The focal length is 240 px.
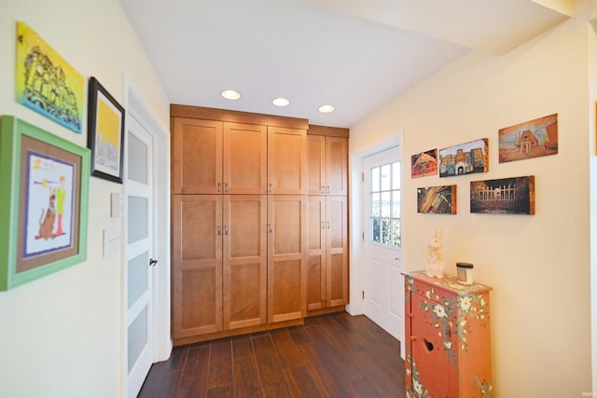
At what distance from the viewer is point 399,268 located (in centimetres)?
250

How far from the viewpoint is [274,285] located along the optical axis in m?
2.68

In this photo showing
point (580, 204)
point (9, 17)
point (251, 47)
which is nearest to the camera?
point (9, 17)

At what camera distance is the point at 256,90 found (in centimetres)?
212

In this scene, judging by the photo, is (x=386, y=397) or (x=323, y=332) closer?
(x=386, y=397)

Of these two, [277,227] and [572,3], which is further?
[277,227]

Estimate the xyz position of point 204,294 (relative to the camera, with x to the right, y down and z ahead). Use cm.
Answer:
(-96, 97, 244)

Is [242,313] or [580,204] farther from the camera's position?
[242,313]

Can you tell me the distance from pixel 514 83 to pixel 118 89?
213 centimetres

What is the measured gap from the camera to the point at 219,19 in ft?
4.25

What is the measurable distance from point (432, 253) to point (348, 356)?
1281 millimetres

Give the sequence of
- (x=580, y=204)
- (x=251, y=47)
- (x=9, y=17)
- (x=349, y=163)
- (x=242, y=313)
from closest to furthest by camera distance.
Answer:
(x=9, y=17), (x=580, y=204), (x=251, y=47), (x=242, y=313), (x=349, y=163)

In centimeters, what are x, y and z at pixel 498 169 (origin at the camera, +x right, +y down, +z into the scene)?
(119, -18, 142)

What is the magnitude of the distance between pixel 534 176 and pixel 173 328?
3.03 m

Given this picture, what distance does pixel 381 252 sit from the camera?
9.15 ft

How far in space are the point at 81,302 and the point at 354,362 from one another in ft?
6.86

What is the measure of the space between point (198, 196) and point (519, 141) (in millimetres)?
2522

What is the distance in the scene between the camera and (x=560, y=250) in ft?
3.79

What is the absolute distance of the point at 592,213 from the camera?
1067 mm

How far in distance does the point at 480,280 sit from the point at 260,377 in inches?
70.2

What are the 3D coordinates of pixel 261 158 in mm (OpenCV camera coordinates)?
(-408, -444, 2639)

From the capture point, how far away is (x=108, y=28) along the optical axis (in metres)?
1.07

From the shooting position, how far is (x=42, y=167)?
0.66 meters
